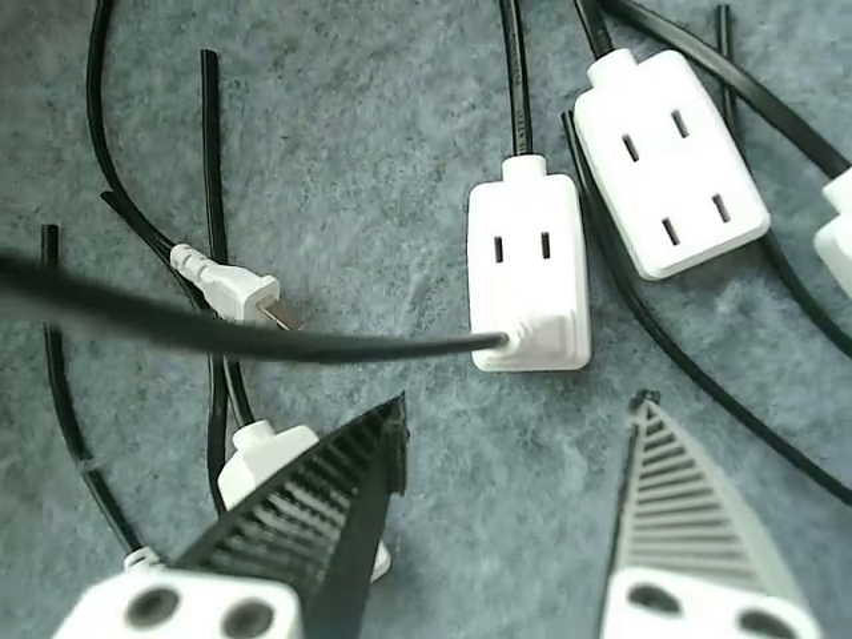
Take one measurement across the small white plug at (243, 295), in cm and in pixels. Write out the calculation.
Real size ≈ 4.1 cm
Endpoints: (178, 271), (296, 315)
Size in pixels = √((296 - 178)² + (315 - 271)²) = 126 px
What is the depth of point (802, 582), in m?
0.147
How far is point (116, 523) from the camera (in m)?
0.208
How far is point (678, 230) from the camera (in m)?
0.141
